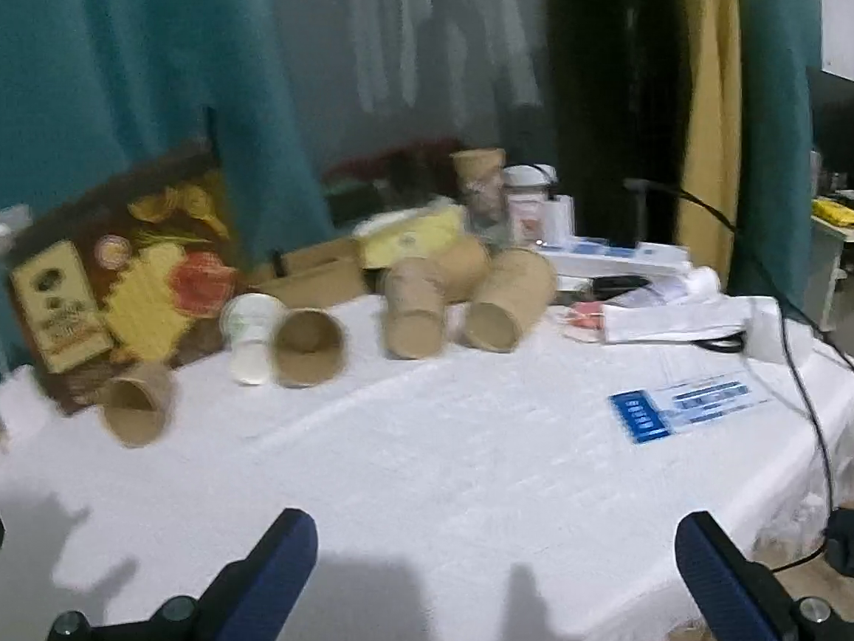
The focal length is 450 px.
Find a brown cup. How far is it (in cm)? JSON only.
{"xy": [517, 292], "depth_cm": 37.8}
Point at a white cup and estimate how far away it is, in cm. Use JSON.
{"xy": [250, 319], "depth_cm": 40.4}
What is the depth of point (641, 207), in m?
0.474
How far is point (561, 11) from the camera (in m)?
0.869
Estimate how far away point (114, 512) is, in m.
0.270
